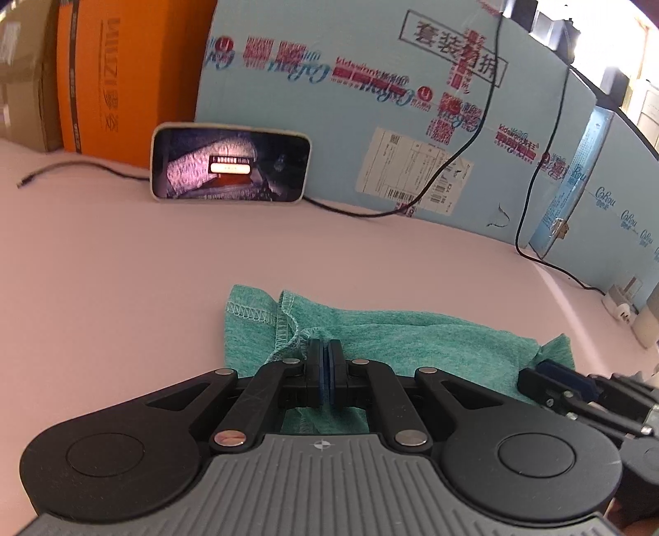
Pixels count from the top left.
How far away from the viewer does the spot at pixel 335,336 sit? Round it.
0.16 m
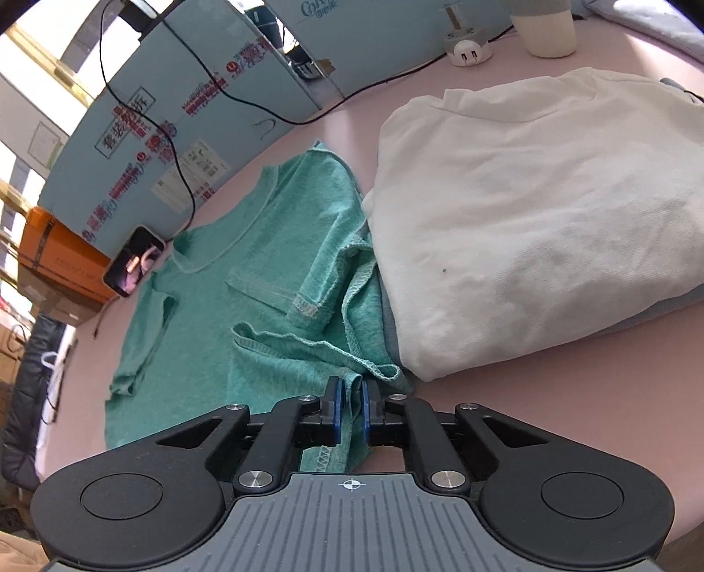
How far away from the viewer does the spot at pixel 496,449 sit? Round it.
0.06 m
